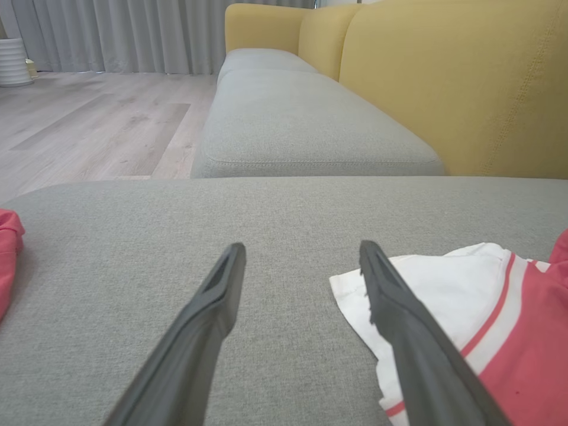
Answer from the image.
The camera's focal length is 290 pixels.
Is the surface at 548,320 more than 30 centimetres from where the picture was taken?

No.

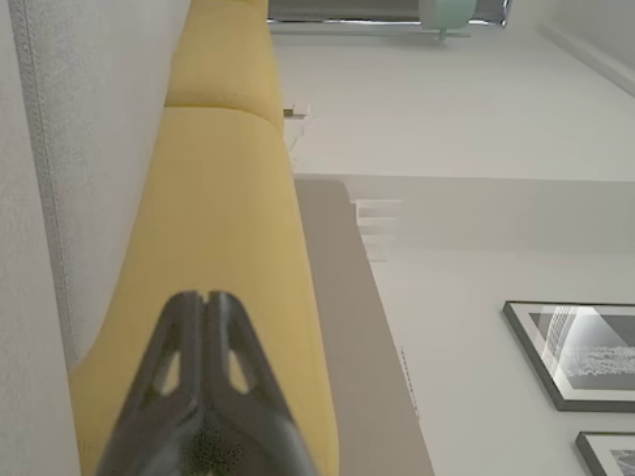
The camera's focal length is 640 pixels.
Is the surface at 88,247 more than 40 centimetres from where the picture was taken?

Yes.

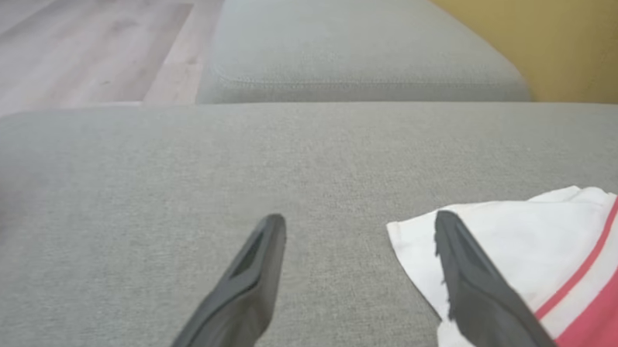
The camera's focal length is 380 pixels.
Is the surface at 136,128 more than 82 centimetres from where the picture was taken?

No.

